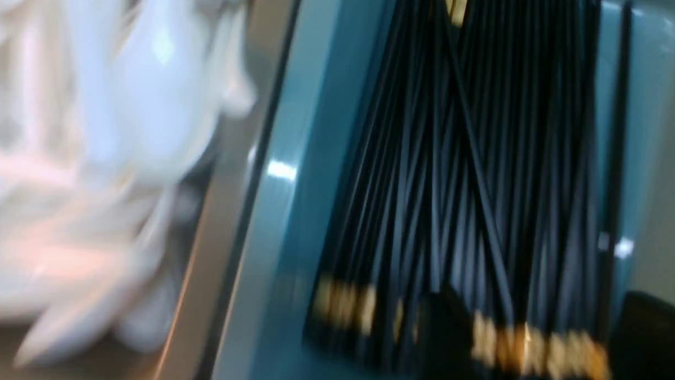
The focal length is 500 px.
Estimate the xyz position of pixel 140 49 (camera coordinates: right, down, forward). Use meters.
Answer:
(-0.074, -0.052, 0.192)

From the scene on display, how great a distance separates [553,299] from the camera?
0.805 ft

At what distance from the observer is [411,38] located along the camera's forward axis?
0.272 m

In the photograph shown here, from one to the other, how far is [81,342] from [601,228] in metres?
0.250

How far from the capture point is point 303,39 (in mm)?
193

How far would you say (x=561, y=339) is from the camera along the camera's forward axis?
0.239 m

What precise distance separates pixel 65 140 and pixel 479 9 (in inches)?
8.52

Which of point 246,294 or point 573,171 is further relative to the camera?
point 573,171

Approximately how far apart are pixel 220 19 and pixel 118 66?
0.138 feet

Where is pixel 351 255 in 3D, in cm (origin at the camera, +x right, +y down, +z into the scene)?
(0.7, 3.3, 25.0)

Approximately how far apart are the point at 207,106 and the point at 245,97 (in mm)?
16

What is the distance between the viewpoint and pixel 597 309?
24.4 centimetres

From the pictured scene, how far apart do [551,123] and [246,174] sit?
166 mm

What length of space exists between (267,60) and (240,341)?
0.105 meters

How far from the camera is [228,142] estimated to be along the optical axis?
19.1cm

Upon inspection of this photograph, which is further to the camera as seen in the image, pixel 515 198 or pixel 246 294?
pixel 515 198

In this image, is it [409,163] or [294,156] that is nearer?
[294,156]

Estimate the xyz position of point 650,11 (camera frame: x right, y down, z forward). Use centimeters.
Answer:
(16.9, -9.6, 26.9)

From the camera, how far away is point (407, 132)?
26.0 cm

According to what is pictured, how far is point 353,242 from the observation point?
0.822 feet

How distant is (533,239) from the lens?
253 millimetres
